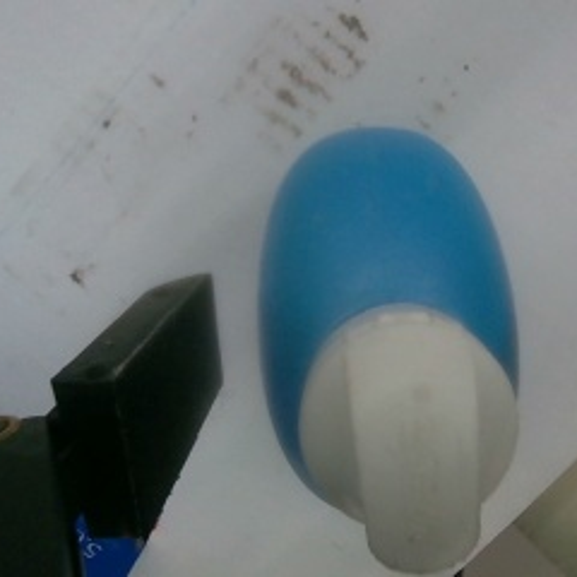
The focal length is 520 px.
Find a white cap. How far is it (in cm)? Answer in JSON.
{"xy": [409, 414], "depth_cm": 6.7}
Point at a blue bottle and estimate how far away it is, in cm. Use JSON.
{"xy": [388, 347], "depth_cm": 7.2}
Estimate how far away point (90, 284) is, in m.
0.257
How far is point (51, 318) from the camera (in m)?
0.259
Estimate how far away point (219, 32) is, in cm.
24.1
